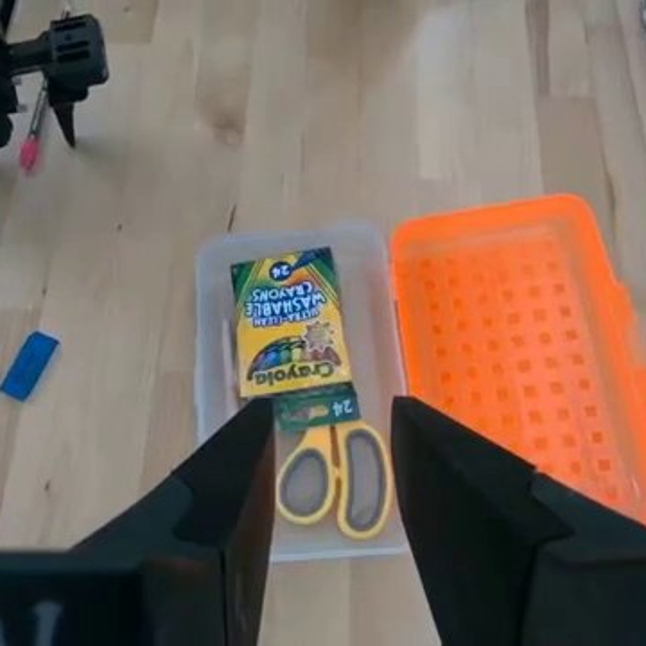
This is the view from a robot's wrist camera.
Input: Direction in the image for moving the yellow-green crayon box at x=289, y=323 to the yellow-handled scissors at x=332, y=471? Answer up or down.
Output: Down.
Input: would the gripper's fingertips end up beyond the yellow-handled scissors at x=332, y=471 after going 40cm forward?
Output: Yes.
